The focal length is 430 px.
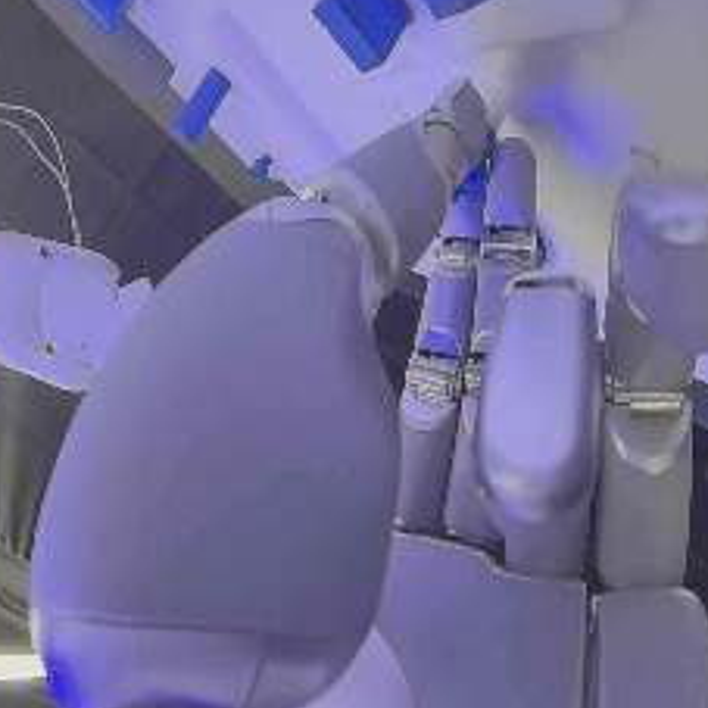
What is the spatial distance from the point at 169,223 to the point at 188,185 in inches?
4.09

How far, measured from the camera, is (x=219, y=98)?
0.713 ft

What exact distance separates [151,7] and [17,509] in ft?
4.962

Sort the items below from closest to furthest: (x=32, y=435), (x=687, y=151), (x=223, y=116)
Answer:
(x=687, y=151) → (x=223, y=116) → (x=32, y=435)

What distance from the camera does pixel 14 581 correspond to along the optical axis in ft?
6.219

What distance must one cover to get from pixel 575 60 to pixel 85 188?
125.5 cm

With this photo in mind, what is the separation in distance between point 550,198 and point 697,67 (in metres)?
0.075

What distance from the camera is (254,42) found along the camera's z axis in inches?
7.17

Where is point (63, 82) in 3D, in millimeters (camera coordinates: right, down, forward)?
(-796, -563, 892)

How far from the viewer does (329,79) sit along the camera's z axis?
0.562 feet

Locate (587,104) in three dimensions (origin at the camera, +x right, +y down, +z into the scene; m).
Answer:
(0.063, -0.053, 0.095)

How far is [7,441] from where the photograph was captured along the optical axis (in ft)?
3.670

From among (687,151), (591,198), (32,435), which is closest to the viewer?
(687,151)

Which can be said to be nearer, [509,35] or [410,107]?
[509,35]

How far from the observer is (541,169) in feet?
0.427

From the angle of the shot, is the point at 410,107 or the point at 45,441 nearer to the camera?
the point at 410,107

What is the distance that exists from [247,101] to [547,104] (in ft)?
0.575

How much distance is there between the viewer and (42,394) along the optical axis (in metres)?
1.167

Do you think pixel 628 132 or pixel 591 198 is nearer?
pixel 628 132

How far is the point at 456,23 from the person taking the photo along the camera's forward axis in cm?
9.3

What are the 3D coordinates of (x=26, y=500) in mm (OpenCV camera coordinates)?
(-1112, 432, 1185)

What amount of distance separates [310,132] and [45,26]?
3.825ft

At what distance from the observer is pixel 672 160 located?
0.089 metres
